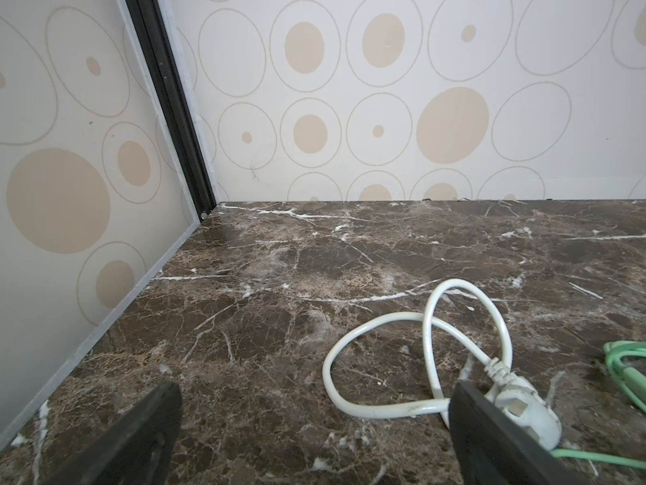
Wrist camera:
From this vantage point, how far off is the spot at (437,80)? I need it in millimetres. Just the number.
399

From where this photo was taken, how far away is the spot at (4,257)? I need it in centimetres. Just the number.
23

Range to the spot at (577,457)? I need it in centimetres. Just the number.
17

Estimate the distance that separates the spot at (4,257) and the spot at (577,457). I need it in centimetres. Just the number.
46

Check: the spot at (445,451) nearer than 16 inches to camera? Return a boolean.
True

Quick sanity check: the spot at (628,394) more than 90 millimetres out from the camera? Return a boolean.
True

